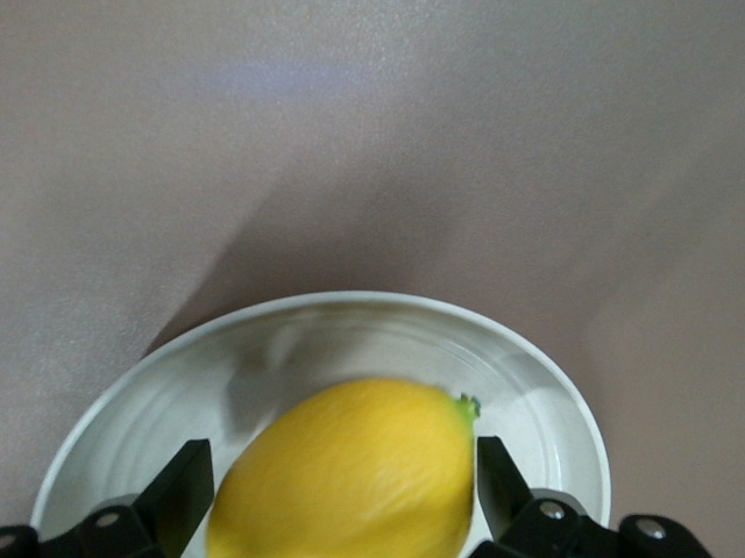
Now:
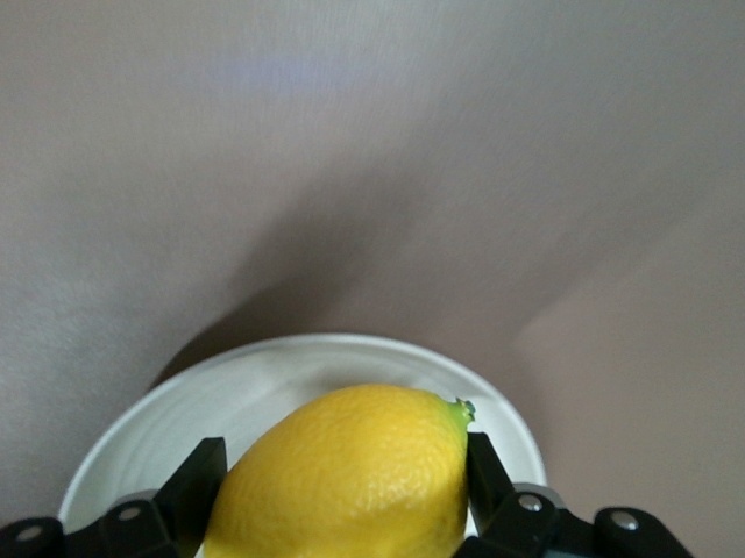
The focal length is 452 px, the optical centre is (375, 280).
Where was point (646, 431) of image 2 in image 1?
[699, 396]
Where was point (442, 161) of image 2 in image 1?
[442, 94]
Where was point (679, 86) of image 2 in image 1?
out of view
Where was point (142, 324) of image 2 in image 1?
[118, 308]
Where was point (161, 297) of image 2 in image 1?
[135, 275]
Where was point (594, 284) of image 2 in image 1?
[627, 228]
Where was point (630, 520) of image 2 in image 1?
on the gripper
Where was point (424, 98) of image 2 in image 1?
[414, 20]
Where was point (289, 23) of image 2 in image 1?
out of view
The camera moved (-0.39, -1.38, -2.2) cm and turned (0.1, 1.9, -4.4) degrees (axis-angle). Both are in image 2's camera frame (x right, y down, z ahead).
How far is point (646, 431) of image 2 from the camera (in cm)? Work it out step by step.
Match in image 1: (699, 396)
Lens distortion: small
With the camera's turn undone = (699, 396) rotated by (-0.1, -1.9, 4.4) degrees = (667, 418)
Shift in x = 667 - 646 = 21 px
Pixels from centre = 667 - 375 = 292 px
Depth = (focal length * move right - pixels from centre * move ahead) / shift = (452 * (-0.39) - 292 * (-2.2)) / 21 = (-176.28 - (-642.4)) / 21 = 466.12 / 21 = 22.2 cm
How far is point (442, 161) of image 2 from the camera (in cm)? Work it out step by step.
Match in image 1: (442, 94)
Lens distortion: small
With the camera's turn undone = (442, 94) rotated by (-0.1, -1.9, 4.4) degrees = (441, 101)
Shift in y = 101 - 161 = -60 px
Pixels from centre = 101 - 280 = -179 px
Depth = (focal length * move down - pixels from centre * move ahead) / shift = (452 * (-1.38) - (-179) * (-2.2)) / (-60) = (-623.76 - 393.8) / (-60) = -1017.56 / (-60) = 17.0 cm
